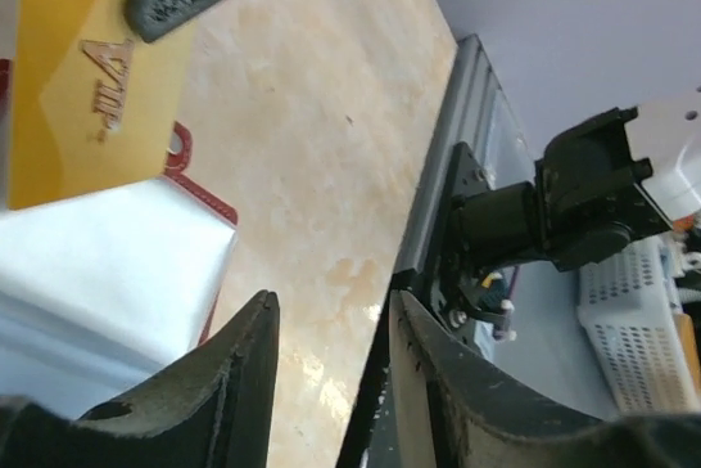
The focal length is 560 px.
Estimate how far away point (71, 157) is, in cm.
15.7
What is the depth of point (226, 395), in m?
0.081
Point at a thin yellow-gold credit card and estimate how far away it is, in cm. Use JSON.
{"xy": [98, 82], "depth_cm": 14.9}
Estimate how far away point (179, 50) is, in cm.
16.3
